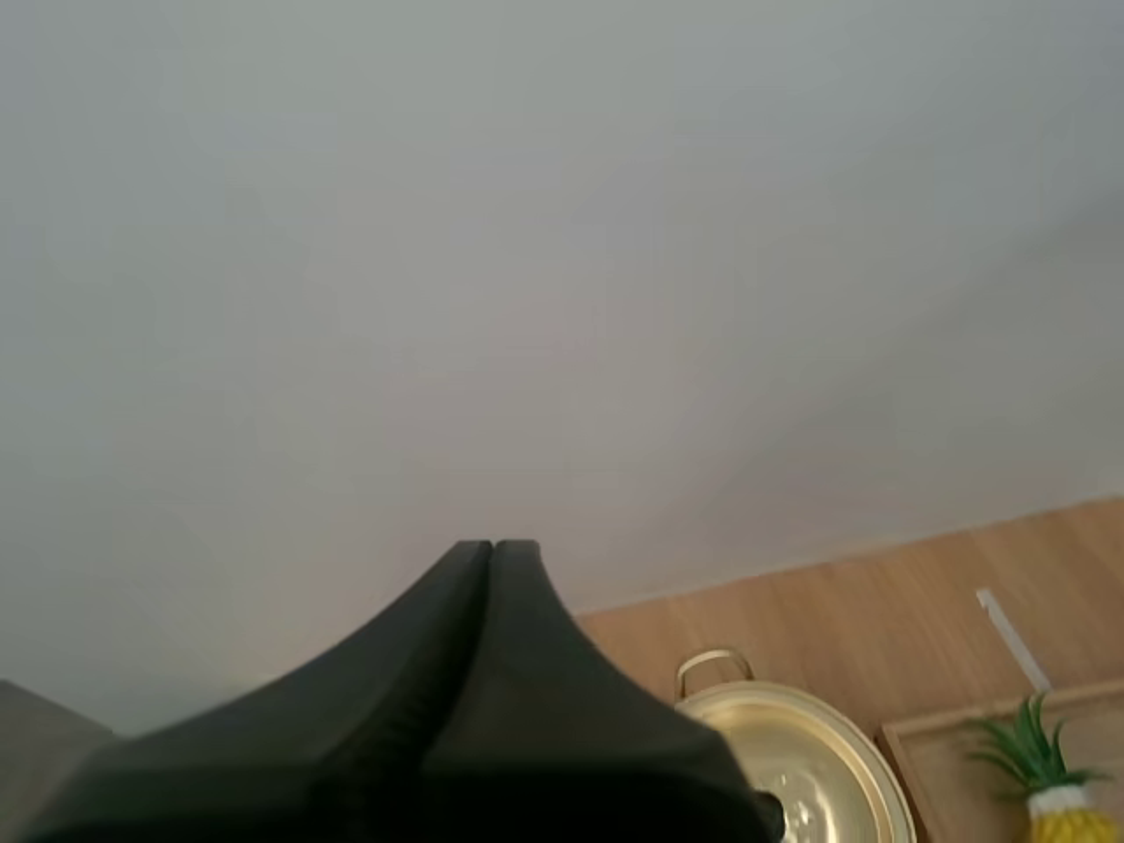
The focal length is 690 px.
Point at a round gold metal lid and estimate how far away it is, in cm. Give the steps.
Location: (798, 750)
Edge pixels: (771, 791), (854, 725)
Apparent size = √((854 - 771)² + (791 - 725)²) = 106 px
Real size ≈ 6.9 cm
Depth = focal length · real size / apparent size = 690 · 6.9 / 106 = 44.9 cm
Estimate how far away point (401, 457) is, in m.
0.429
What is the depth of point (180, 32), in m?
0.247
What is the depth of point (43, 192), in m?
0.280
